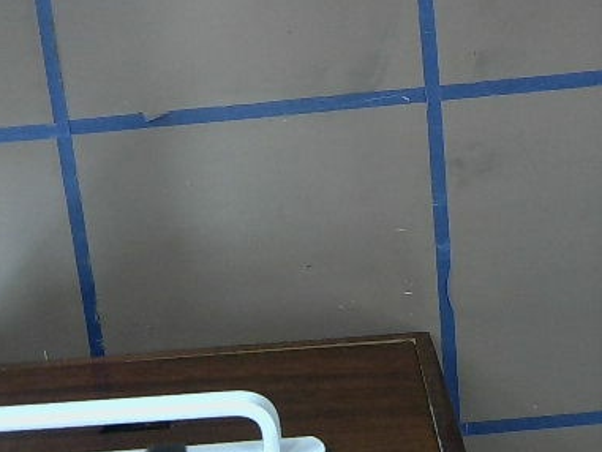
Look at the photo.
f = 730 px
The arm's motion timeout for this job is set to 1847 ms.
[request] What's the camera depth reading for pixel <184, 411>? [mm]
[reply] 359
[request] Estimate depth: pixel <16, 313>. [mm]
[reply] 530
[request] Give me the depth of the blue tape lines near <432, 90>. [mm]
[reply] 471
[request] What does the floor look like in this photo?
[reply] It is a plain grey-brown floor marked with a grid of blue strips and scattered with small specks of debris.
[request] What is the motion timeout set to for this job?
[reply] 1847 ms
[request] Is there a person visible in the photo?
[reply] No, nobody is visible.
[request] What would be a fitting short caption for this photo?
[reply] Wooden surface above a taped floor
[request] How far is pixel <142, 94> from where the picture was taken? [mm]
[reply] 486
